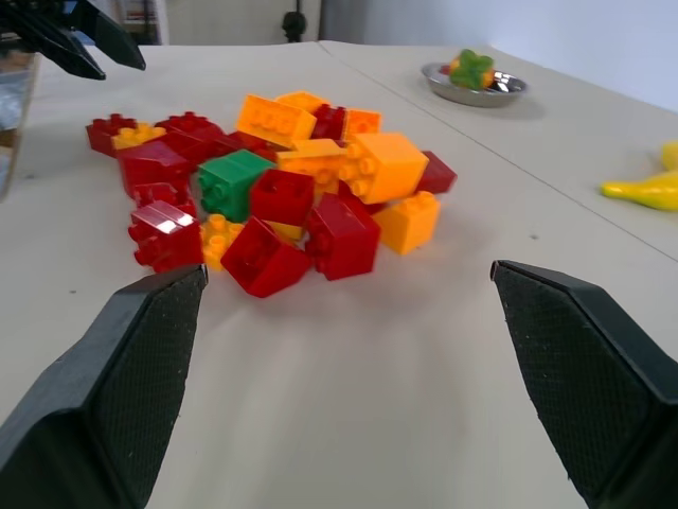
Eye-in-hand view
Question: What is the distance between the camera and the green block at pixel [234, 178]? Don't use digits.
Answer: two hundred fifty-one millimetres

Question: Pixel [228, 136] vs pixel [418, 476], which is nearer the lens?
Answer: pixel [418, 476]

Question: Judging from the image, how far is the green block at pixel [234, 178] from pixel [228, 136]? Don't use digits.
Answer: eighty-nine millimetres

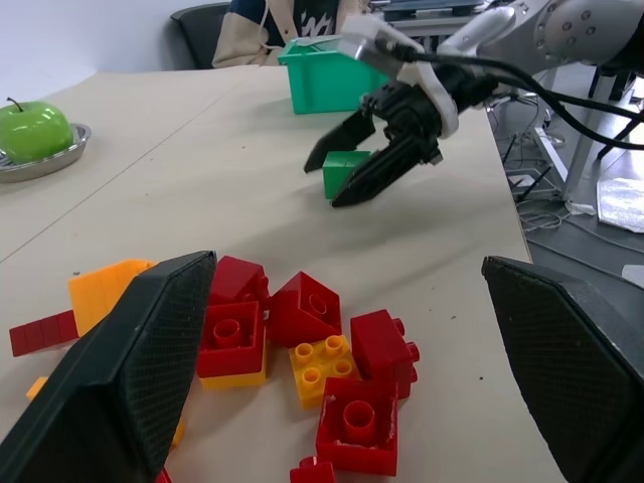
Question: What is the distance between the camera and the seated person at pixel [287, 23]? Don't use digits.
Answer: one thousand forty-two millimetres

Question: Pixel [304, 17] vs pixel [509, 57], which is nearer the lens?
Answer: pixel [509, 57]

Question: Judging from the image, how far is the seated person at pixel [287, 23] from pixel [389, 246]? Don't use digits.
Answer: nine hundred fifty-seven millimetres

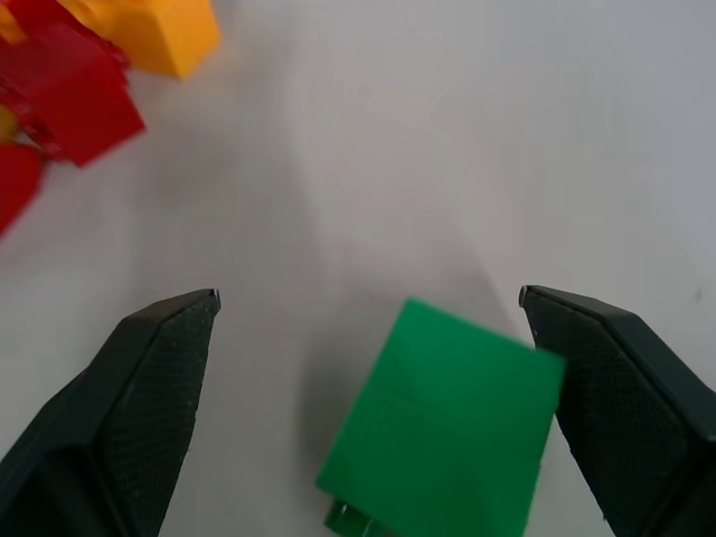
Question: What is the distance between the camera and pixel [440, 462]? Don't use digits.
Answer: seventy-four millimetres

Question: Pixel [192, 34] vs the green block at pixel [442, 431], which is nearer the lens?
Answer: the green block at pixel [442, 431]

Question: Judging from the image, how far is pixel [434, 358] from the green block at pixel [442, 431]? Don't use digits.
Answer: thirteen millimetres

